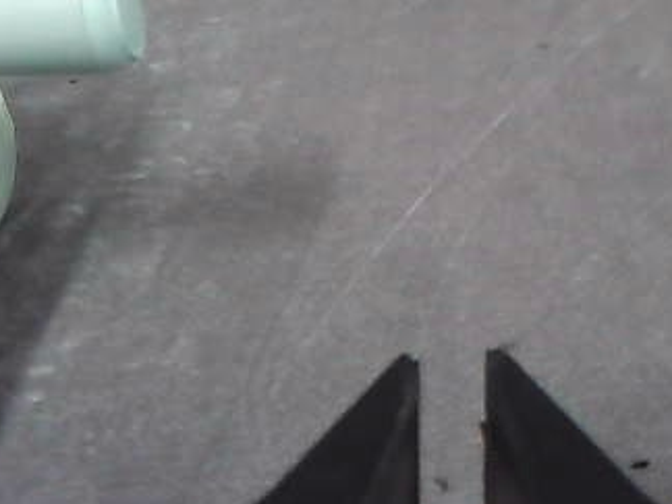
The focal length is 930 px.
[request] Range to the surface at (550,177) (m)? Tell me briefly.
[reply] Depth: 0.359 m.
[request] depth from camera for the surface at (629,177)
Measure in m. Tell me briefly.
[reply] About 0.352 m from the camera.
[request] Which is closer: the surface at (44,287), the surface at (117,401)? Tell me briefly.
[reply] The surface at (117,401), by the look of it.
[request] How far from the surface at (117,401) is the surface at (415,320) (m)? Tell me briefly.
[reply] Approximately 0.093 m.
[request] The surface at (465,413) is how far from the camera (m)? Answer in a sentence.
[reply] The surface at (465,413) sits about 0.275 m away.
